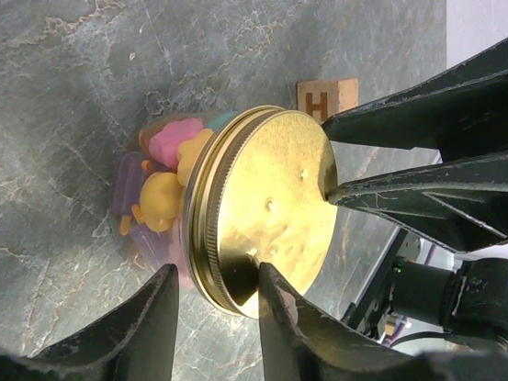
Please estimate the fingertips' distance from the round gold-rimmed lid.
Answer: 2.7 centimeters
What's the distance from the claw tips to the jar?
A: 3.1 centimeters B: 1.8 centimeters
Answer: A
